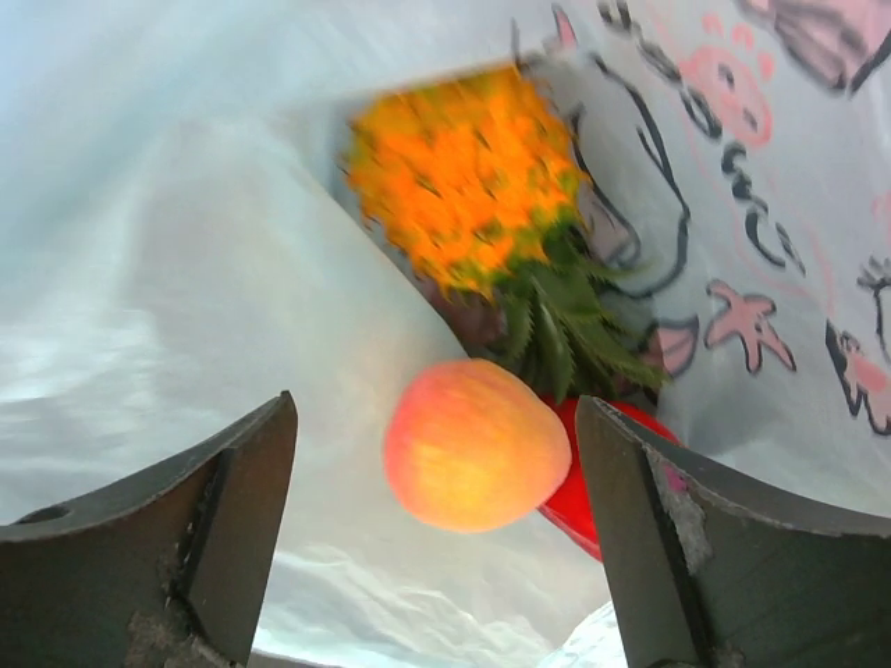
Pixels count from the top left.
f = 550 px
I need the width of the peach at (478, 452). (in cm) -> 7.2 cm
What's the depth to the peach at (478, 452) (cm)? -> 21.2 cm
